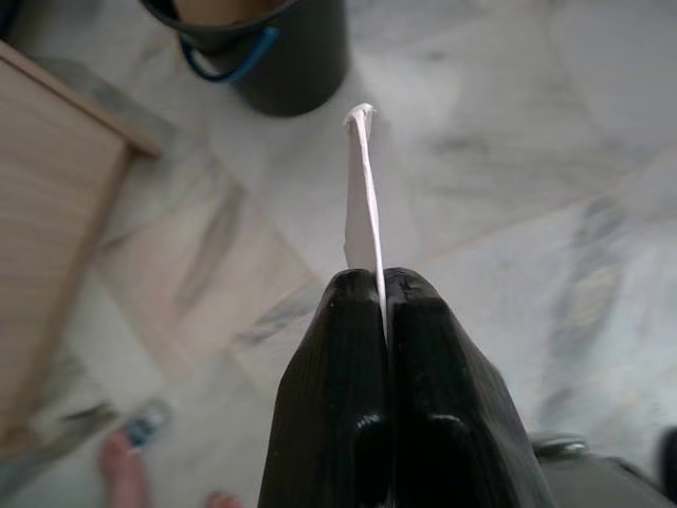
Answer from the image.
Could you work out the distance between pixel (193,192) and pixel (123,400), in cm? ~41.9 cm
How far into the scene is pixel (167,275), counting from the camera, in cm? ~80.9 cm
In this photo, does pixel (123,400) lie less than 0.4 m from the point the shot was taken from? no
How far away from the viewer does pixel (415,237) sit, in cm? ~71.2 cm
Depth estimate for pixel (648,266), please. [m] ~0.637 m
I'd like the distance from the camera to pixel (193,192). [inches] ~32.6 in
